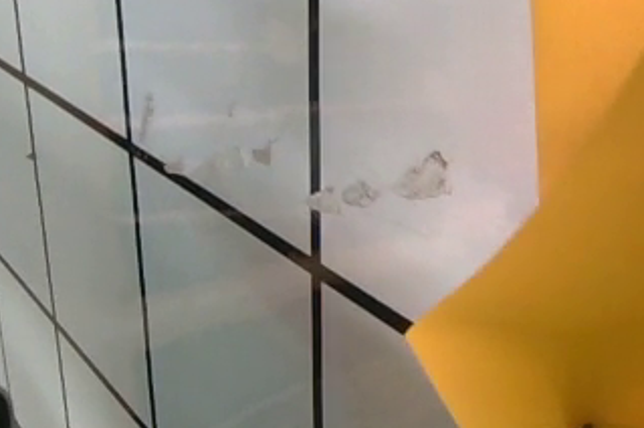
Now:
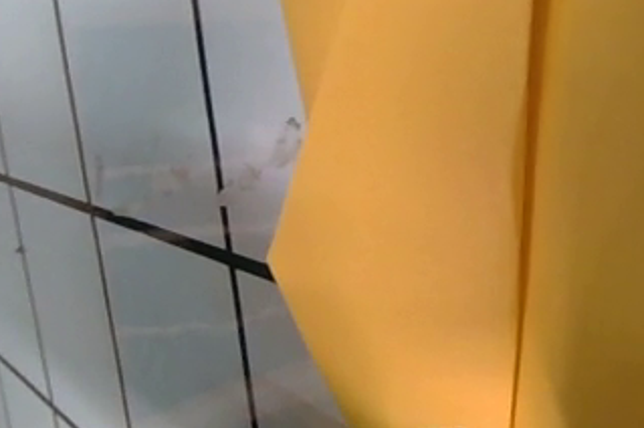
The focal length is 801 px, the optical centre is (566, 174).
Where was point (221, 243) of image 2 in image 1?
[305, 248]
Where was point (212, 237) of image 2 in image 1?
[295, 238]
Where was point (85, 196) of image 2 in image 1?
[125, 132]
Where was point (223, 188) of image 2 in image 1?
[318, 191]
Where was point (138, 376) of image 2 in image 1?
[169, 336]
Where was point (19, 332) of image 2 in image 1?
[20, 235]
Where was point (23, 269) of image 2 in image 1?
[33, 175]
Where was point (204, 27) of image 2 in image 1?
[324, 4]
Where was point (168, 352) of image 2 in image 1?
[213, 329]
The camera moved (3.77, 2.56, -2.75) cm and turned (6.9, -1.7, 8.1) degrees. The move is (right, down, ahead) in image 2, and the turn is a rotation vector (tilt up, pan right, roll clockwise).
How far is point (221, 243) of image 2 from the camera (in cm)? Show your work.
Match in image 1: (305, 248)
Lens distortion: small
Corrected for the turn = (305, 248) rotated by (-6.9, 1.7, -8.1) degrees = (346, 381)
Shift in y = 381 - 243 = 138 px
Pixels from centre = 381 - 174 = 207 px
Depth = (focal length * move down - pixels from centre * move ahead) / shift = (801 * 2.56 - 207 * (-2.75)) / 138 = (2050.56 - (-569.25)) / 138 = 2619.81 / 138 = 19.0 cm
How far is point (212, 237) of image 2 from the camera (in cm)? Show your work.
Match in image 1: (295, 238)
Lens distortion: small
Corrected for the turn = (295, 238) rotated by (-6.9, 1.7, -8.1) degrees = (335, 372)
Shift in y = 372 - 237 = 135 px
Pixels from centre = 372 - 174 = 198 px
Depth = (focal length * move down - pixels from centre * move ahead) / shift = (801 * 2.56 - 198 * (-2.75)) / 135 = (2050.56 - (-544.5)) / 135 = 2595.06 / 135 = 19.2 cm
